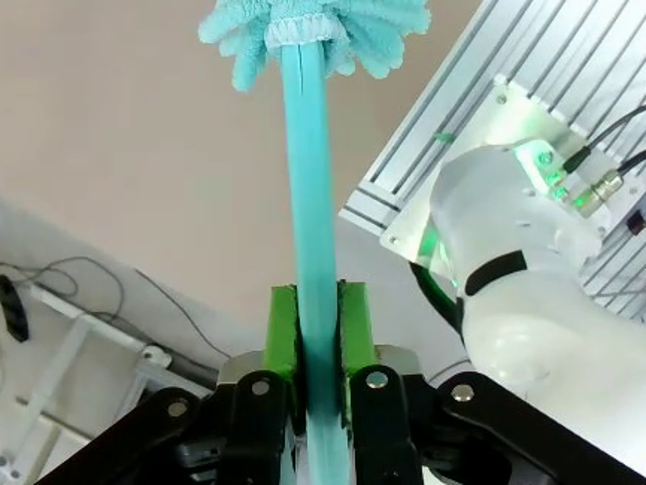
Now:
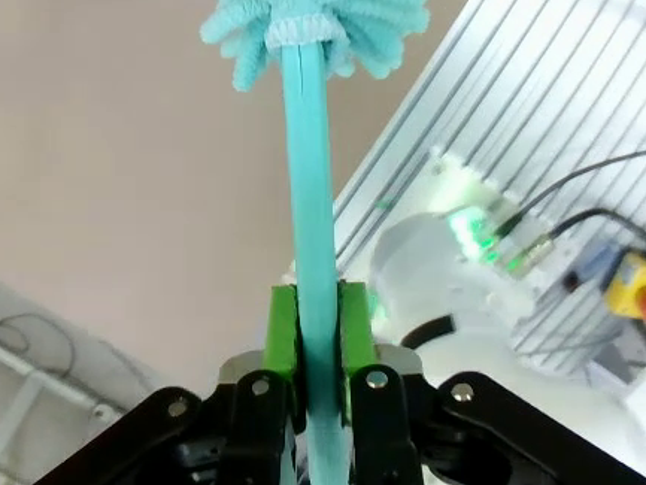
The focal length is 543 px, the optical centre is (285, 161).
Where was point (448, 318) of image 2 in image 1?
[518, 254]
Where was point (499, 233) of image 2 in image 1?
[566, 168]
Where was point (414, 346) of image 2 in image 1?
[479, 287]
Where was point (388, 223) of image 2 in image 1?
[450, 156]
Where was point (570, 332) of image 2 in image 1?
[633, 275]
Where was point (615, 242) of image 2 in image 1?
out of view
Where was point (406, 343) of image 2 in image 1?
[473, 283]
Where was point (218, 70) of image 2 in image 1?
out of view
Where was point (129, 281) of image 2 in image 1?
[179, 217]
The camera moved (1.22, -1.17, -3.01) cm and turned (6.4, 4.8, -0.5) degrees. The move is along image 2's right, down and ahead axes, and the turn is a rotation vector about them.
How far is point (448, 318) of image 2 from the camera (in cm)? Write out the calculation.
Match in image 1: (518, 254)
Lens distortion: too large to triangulate
Depth by eye ≈ 44.7 cm
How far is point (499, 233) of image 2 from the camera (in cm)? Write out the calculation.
Match in image 1: (566, 168)
Lens distortion: too large to triangulate
Depth by eye ≈ 56.2 cm
